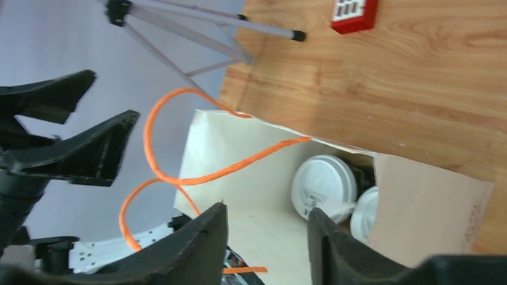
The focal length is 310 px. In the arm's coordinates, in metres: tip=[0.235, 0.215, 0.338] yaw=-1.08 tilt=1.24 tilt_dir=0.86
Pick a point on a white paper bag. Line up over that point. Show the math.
White paper bag: at (433, 201)
Going straight down, the gripper lands at: (471, 224)
Offset right in the picture ≈ 0.022 m, ignoring height (the point only appears left of the landing spot because of the viewpoint)
Offset up in the picture ≈ 0.013 m
Picture right, in the arm's axes = (cos(yaw), sin(yaw)) = (cos(-1.08), sin(-1.08)) = (0.471, -0.882)
Picture up, in the arm's axes = (-sin(yaw), cos(yaw)) = (0.882, 0.471)
Move = offset right · picture right + offset up · picture up = 0.022 · (0.471, -0.882) + 0.013 · (0.882, 0.471) = (0.022, -0.013) m
Goal = tip + move = (0.235, 0.215) + (0.022, -0.013) = (0.257, 0.202) m
Distance to move = √(0.022² + (-0.013)²) = 0.026 m
Already lined up (within 0.02 m)? 0.026 ≥ 0.02, so no
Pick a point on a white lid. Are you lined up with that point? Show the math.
White lid: at (324, 180)
Going straight down, the gripper lands at: (471, 224)
Offset right in the picture ≈ -0.122 m
Offset up in the picture ≈ 0.053 m
Picture right, in the arm's axes = (cos(yaw), sin(yaw)) = (cos(-1.08), sin(-1.08)) = (0.471, -0.882)
Picture up, in the arm's axes = (-sin(yaw), cos(yaw)) = (0.882, 0.471)
Move = offset right · picture right + offset up · picture up = -0.122 · (0.471, -0.882) + 0.053 · (0.882, 0.471) = (-0.011, 0.133) m
Goal = tip + move = (0.235, 0.215) + (-0.011, 0.133) = (0.224, 0.348) m
Distance to move = √((-0.011)² + 0.133²) = 0.133 m
Lined up (within 0.02 m)? 0.133 ≥ 0.02, so no
